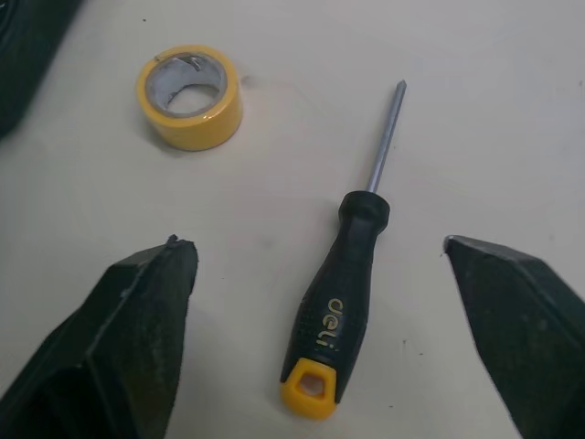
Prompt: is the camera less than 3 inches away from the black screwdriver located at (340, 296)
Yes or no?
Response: no

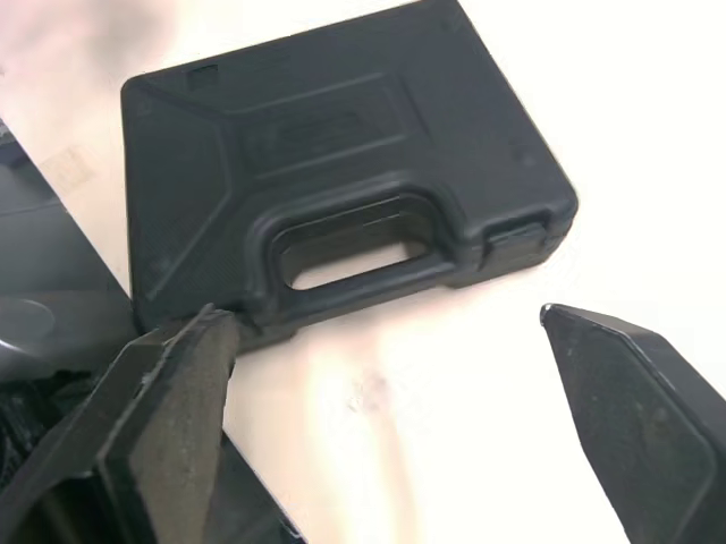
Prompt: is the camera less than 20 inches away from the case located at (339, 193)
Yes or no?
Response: yes

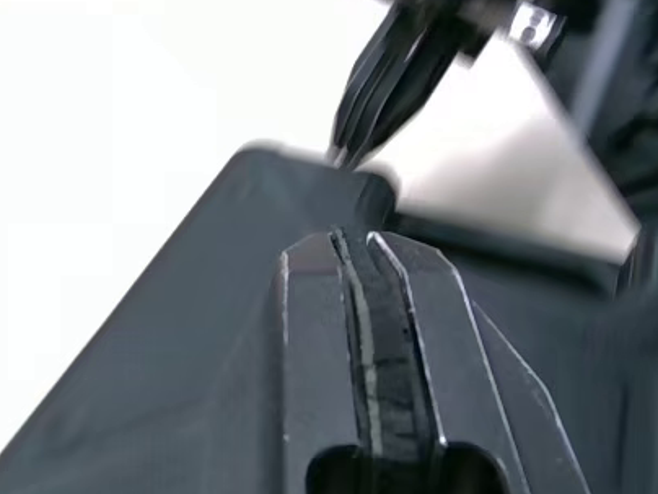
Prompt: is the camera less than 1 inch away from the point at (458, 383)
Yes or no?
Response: no

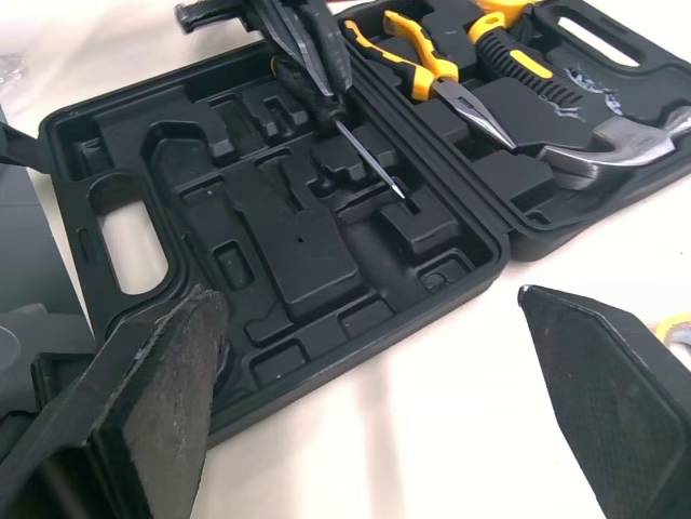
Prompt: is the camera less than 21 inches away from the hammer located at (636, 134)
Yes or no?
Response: yes

